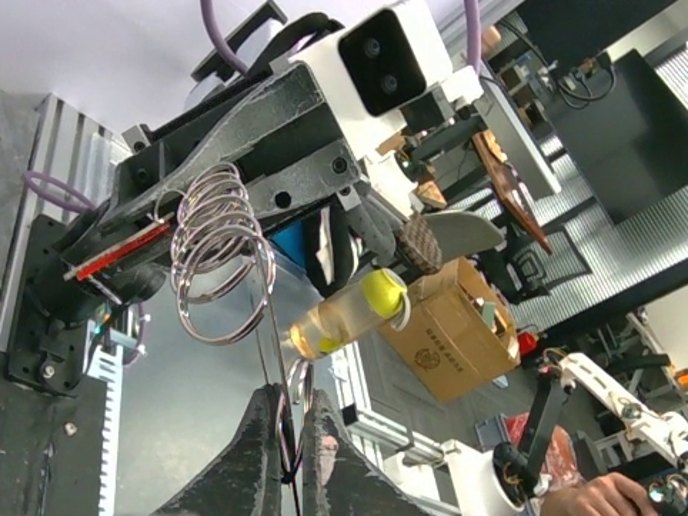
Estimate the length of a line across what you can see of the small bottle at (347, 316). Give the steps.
Physical span ≈ 7.1 cm
Edge pixels: (335, 293), (359, 337)
Span in the image = sqrt((359 - 335)^2 + (337 - 293)^2) = 50 px
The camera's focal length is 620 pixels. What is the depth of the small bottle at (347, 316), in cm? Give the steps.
Distance = focal length * physical span / span in the image = 620 * 7.1 / 50 = 88.0 cm
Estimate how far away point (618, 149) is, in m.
3.89
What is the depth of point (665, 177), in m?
3.76
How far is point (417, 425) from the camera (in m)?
2.91
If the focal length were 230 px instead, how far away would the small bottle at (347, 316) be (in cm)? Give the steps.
Distance = focal length * physical span / span in the image = 230 * 7.1 / 50 = 32.7 cm
